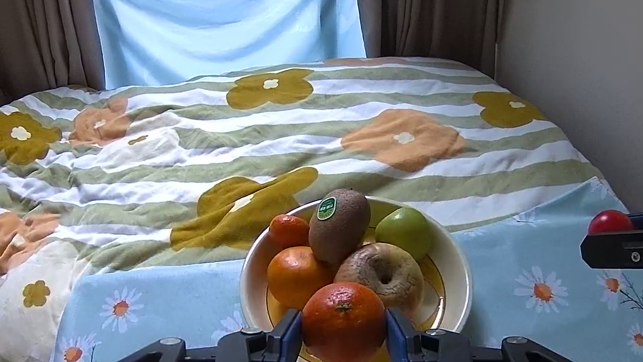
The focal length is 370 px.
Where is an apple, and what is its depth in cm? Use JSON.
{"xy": [404, 228], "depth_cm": 32.7}
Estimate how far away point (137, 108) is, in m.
0.98
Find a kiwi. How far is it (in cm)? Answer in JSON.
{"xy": [340, 219], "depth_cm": 29.0}
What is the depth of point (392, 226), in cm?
32.8
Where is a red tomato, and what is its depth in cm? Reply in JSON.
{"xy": [611, 219], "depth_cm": 15.6}
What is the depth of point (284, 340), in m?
0.11
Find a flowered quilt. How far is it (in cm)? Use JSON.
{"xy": [72, 183], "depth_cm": 78.7}
